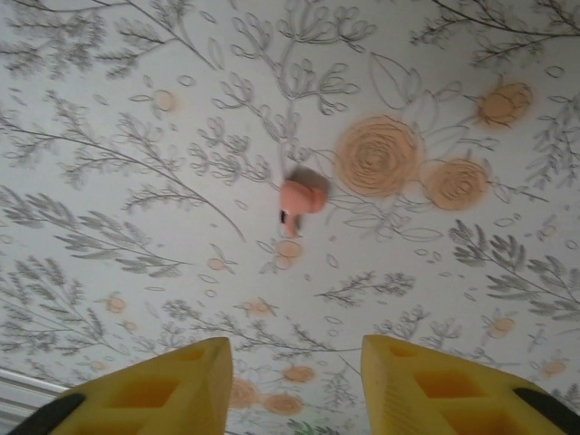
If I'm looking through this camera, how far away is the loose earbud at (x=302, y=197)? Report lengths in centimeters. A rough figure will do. 16 cm
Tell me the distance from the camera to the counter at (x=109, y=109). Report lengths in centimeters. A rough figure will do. 15 cm
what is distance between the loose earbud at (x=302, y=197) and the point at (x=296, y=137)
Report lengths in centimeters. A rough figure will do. 3 cm
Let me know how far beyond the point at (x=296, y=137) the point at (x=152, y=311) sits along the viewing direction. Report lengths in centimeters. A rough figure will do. 6 cm
